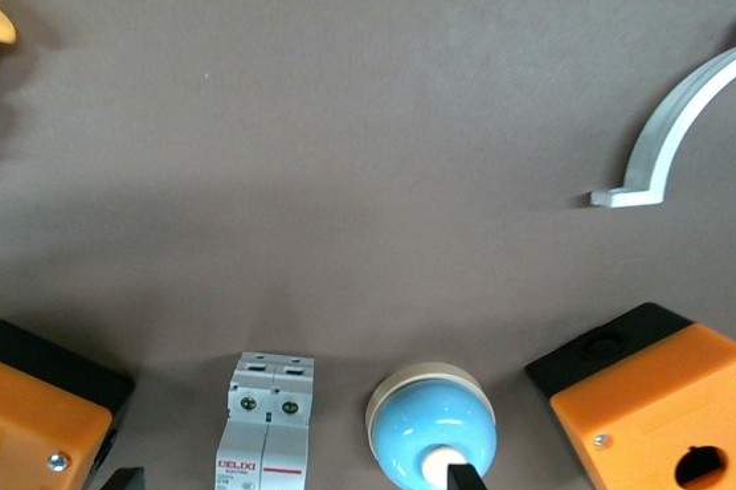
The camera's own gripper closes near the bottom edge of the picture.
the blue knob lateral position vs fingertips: 6cm to the right
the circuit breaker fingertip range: 4cm
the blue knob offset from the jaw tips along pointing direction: 6cm
